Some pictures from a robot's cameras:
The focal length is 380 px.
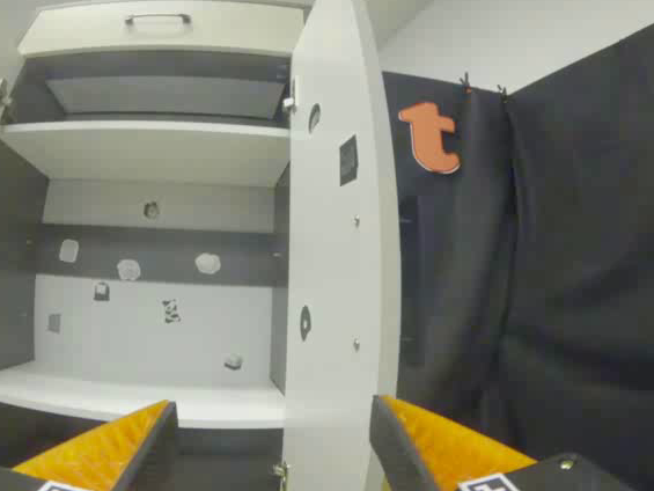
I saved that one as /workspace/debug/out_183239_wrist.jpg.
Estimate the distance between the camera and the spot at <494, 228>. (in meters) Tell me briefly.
About 1.067 m.

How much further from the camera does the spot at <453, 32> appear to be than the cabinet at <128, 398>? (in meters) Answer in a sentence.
The spot at <453, 32> is 1.022 m farther back.

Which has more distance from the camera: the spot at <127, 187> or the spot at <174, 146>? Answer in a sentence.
I think the spot at <127, 187>.

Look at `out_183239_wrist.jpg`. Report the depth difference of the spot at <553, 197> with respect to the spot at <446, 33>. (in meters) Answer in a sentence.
Depth difference is -0.558 m.

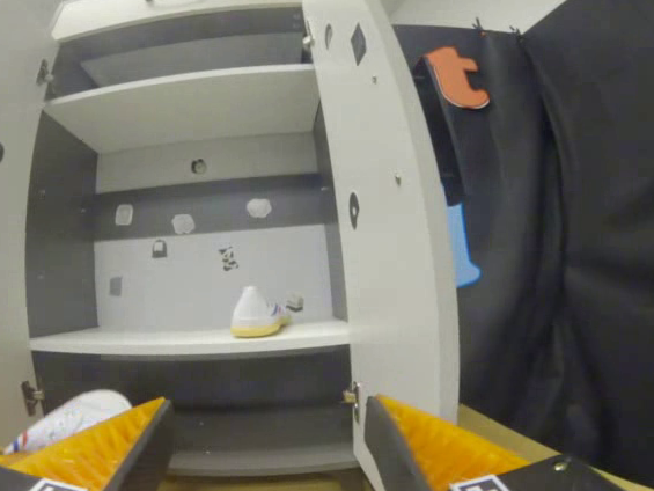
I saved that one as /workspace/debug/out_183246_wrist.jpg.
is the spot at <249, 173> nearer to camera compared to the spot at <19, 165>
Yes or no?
no

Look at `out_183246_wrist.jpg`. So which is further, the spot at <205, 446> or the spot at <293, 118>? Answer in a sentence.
The spot at <293, 118> is further.

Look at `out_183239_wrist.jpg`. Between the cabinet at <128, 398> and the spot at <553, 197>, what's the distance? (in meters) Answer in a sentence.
They're about 1.191 m apart.

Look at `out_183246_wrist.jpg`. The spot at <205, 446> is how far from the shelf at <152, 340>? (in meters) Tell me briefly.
Just about 0.194 m.

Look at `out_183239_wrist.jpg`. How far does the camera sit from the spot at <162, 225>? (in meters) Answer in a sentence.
The spot at <162, 225> sits about 0.695 m away.

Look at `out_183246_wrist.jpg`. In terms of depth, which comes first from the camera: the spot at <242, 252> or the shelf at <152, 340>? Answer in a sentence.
I'd say the shelf at <152, 340>.

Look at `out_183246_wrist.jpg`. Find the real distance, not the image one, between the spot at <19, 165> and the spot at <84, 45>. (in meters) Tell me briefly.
Just about 0.327 m.

